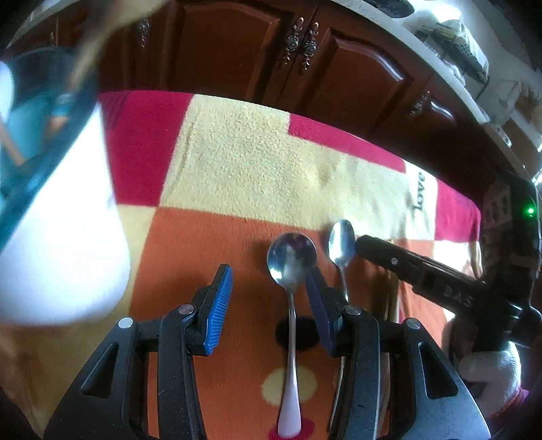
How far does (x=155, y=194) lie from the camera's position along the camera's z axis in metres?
0.154

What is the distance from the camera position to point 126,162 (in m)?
0.146

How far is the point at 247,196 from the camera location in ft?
0.576

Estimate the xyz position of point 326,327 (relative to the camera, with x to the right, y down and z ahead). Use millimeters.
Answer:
(23, 41, 72)

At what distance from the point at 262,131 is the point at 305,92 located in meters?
0.452

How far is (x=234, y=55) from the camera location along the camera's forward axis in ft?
1.340

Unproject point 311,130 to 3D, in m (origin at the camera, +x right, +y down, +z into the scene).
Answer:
(0.043, -0.090, 0.188)

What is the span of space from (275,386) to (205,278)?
93 millimetres

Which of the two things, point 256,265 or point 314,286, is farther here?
point 256,265

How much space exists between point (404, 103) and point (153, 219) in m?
0.733

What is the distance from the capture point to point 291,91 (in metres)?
0.505

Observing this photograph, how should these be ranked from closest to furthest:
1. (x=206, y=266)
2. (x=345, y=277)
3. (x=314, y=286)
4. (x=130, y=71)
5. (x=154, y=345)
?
(x=154, y=345), (x=314, y=286), (x=206, y=266), (x=345, y=277), (x=130, y=71)

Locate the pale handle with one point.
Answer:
(289, 414)

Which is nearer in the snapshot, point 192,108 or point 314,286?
point 314,286

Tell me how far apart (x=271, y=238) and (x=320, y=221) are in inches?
2.03

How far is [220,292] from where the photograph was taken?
95 mm

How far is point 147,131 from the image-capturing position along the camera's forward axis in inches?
5.89

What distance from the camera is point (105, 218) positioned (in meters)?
0.073
